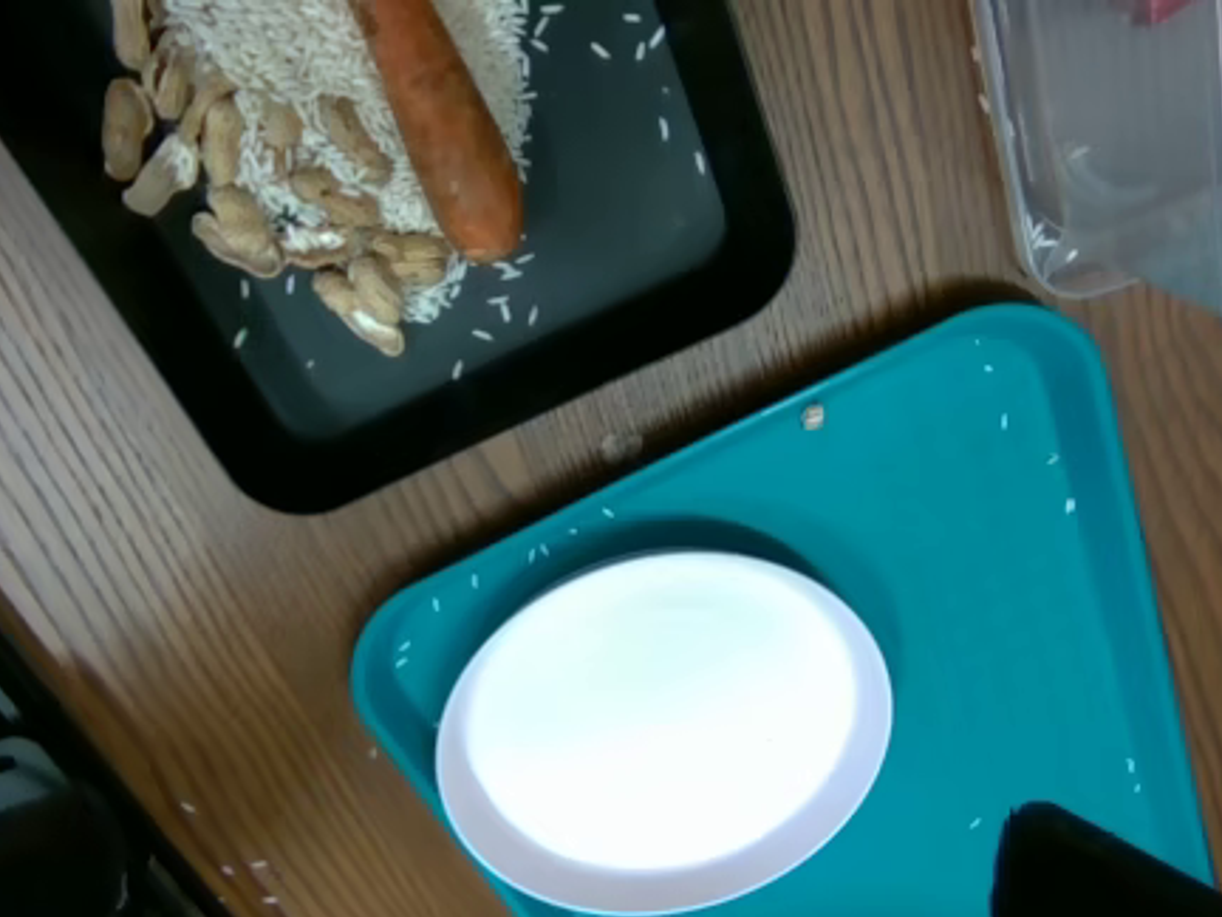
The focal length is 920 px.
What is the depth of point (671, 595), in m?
0.36
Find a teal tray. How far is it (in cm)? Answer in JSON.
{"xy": [949, 505], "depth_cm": 35.7}
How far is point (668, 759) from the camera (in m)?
0.40
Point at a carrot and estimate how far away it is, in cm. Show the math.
Position in the image: (459, 154)
Edges: (403, 140), (485, 102)
Span in pixels = √((485 − 403)² + (140 − 102)²) = 90 px
Actual span ≈ 2.5 cm
Distance from the camera = focal length × actual span / span in pixels = 920 × 2.5 / 90 = 25.6 cm
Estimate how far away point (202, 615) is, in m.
0.34
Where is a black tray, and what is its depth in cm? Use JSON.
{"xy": [660, 230], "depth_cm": 29.8}
